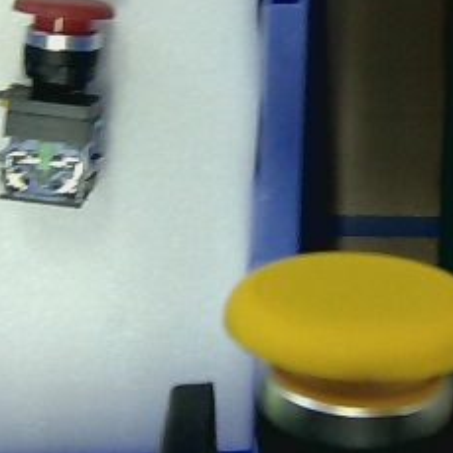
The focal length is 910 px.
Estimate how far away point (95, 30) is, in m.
0.351
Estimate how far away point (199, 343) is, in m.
0.388
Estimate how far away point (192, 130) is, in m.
0.376
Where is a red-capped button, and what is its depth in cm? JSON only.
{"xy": [56, 12], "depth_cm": 33.6}
